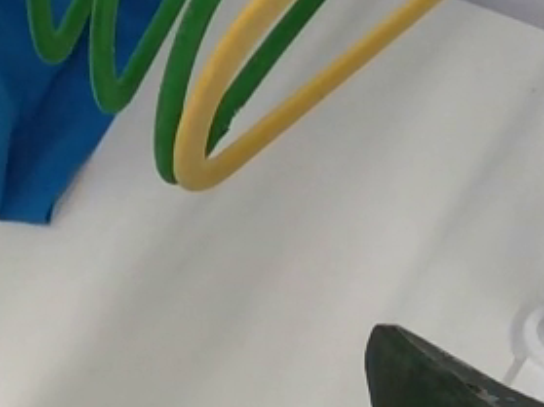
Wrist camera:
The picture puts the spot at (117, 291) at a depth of 24.5 inches.
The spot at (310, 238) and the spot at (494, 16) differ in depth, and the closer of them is the spot at (310, 238).
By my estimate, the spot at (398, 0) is 31.6 inches from the camera.
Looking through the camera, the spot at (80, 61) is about 28.3 inches away.
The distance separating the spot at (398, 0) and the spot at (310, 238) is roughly 11.6 inches.
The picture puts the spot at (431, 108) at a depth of 28.5 inches.
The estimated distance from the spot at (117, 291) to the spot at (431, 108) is 13.0 inches.
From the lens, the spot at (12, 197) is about 26.3 inches away.
